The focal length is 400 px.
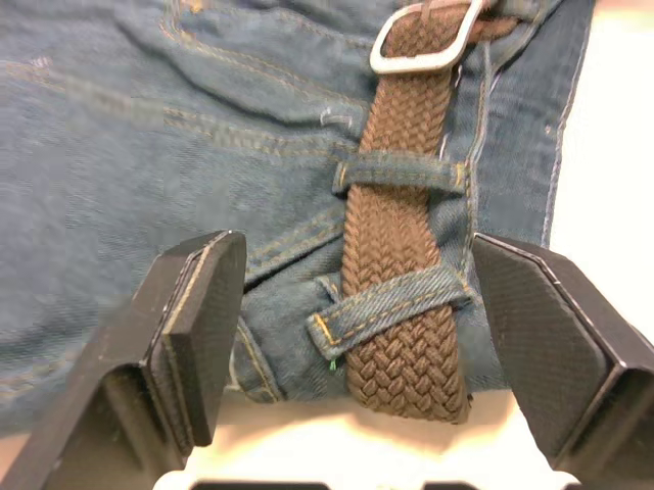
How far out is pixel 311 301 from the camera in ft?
0.449

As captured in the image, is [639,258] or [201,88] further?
[201,88]

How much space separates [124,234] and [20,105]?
0.100m

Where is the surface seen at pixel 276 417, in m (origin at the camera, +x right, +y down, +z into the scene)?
(-0.015, 0.061, 0.138)

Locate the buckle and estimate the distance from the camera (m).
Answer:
(425,40), 0.182 m

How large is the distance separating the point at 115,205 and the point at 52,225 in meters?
0.025

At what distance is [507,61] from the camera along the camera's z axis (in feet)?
0.651

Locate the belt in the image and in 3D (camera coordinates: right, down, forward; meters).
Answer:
(409,359), at (0.027, 0.036, 0.122)

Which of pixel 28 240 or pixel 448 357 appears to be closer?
pixel 448 357

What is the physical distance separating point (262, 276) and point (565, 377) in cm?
10.4

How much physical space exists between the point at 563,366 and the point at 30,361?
15.7 centimetres

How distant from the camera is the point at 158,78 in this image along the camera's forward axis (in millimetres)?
209

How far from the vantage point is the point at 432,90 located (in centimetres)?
17.5

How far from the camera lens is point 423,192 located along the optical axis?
157mm

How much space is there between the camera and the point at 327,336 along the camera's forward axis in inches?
5.03

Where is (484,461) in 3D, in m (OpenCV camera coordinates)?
(0.053, 0.072, 0.129)

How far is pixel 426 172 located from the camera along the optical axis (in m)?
0.156

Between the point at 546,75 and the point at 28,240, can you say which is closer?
the point at 28,240

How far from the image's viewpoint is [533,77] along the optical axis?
0.203 m
